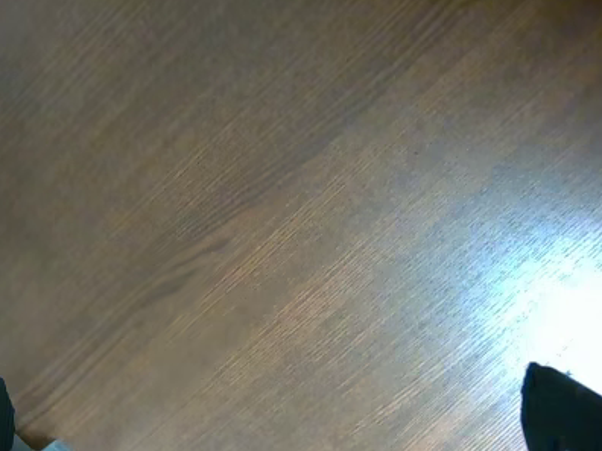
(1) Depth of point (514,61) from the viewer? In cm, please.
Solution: 39.0 centimeters.
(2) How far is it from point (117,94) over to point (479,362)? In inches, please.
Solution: 14.0 inches.
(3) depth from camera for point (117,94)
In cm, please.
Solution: 38.2 centimeters.
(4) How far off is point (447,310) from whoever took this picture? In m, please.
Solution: 0.398 meters.
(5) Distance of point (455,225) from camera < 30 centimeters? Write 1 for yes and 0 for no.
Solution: 0
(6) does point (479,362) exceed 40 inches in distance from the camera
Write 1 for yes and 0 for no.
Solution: 0
